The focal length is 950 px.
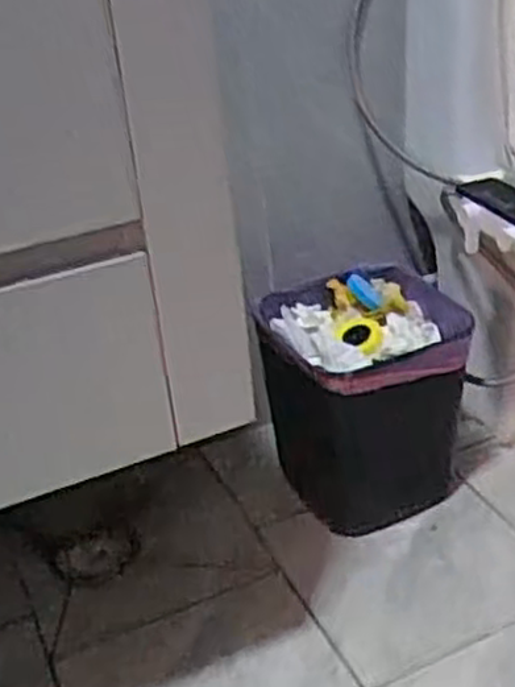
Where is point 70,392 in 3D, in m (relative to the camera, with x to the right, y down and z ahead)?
(-0.156, 0.040, 0.799)

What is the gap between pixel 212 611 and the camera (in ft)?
3.885

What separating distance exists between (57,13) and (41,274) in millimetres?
194

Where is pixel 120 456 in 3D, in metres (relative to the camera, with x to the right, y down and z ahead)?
(-0.120, 0.099, 0.841)

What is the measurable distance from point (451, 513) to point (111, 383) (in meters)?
0.617

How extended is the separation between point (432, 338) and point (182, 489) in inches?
15.09

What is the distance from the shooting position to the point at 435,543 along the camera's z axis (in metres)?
1.204

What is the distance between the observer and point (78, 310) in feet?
2.510

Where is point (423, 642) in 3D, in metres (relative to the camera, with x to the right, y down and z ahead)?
(0.189, 0.338, 1.080)

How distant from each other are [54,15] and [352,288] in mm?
670

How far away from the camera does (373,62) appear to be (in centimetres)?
125.3

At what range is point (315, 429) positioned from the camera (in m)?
1.384

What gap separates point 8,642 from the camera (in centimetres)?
113.8

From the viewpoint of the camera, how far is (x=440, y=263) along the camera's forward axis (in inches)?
52.31

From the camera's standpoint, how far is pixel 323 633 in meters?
1.102

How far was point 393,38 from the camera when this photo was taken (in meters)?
1.227

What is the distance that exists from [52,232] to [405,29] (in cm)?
69.0

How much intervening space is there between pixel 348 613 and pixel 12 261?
627 millimetres
